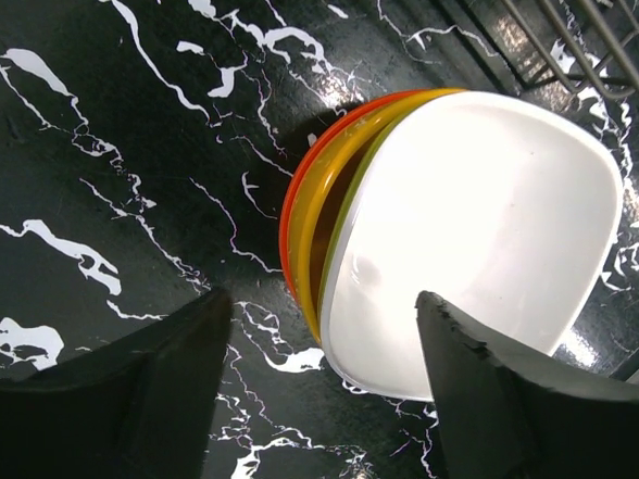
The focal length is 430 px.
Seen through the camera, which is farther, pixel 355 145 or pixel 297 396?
pixel 297 396

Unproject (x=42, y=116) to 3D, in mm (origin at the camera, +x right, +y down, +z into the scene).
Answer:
(-121, -54, 188)

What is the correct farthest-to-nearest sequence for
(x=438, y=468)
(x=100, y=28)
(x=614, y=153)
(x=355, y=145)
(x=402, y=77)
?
(x=438, y=468), (x=614, y=153), (x=402, y=77), (x=100, y=28), (x=355, y=145)

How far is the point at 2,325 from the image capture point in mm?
209

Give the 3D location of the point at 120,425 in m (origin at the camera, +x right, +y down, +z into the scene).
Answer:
(-0.031, 0.029, 0.066)

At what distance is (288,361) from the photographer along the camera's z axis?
9.43 inches

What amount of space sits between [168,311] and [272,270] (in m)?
0.06

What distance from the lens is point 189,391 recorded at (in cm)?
9.9

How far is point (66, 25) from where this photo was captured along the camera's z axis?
0.591 ft

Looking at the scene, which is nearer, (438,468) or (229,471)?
(229,471)

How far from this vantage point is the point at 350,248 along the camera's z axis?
0.397ft

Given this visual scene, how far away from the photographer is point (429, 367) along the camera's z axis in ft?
0.42

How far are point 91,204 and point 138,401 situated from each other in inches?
6.11

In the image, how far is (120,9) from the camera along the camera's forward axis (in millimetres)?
181

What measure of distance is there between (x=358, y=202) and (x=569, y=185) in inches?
2.83

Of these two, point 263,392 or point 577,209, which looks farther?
point 263,392

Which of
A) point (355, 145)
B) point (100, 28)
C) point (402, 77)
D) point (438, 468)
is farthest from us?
point (438, 468)

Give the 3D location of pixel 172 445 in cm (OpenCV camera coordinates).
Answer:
(-3.1, 4.4, 8.9)

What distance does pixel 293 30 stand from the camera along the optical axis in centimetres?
19.4

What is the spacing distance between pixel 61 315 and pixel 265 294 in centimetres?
10.1

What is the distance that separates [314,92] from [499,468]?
17.3 cm

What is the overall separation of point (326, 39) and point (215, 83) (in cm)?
5.5

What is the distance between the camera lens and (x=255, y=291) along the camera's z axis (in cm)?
22.5
